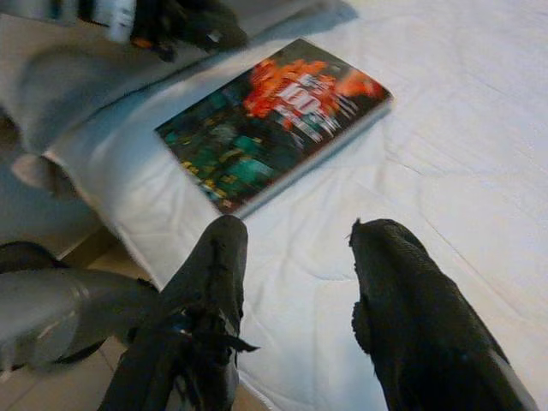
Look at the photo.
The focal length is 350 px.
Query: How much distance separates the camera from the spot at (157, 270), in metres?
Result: 0.340
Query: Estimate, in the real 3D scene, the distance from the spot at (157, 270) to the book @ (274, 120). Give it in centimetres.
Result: 18.8
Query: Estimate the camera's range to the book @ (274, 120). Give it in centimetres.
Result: 34.2
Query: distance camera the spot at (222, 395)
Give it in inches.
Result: 2.7
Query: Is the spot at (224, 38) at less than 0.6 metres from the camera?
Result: yep
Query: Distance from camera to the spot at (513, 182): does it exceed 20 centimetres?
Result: yep
